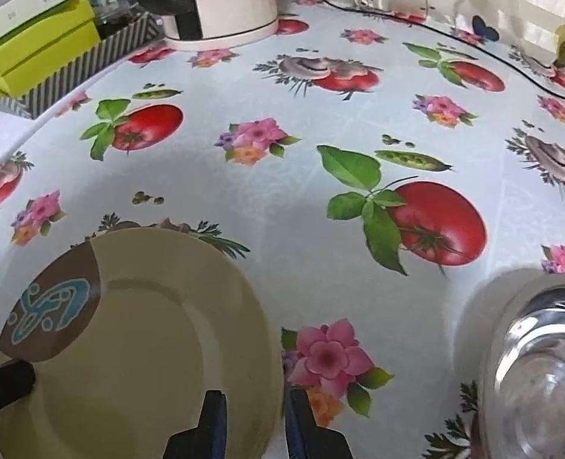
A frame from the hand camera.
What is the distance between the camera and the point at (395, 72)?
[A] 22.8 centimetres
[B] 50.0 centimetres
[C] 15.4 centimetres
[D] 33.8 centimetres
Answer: D
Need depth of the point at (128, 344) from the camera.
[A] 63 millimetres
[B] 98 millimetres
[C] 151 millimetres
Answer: C
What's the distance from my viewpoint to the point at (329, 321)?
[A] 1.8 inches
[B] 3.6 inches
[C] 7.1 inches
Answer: C
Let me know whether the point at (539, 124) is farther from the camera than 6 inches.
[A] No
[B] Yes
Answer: B
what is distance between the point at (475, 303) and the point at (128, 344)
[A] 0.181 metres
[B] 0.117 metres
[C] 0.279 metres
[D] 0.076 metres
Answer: A
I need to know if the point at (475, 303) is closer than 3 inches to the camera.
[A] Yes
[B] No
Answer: B
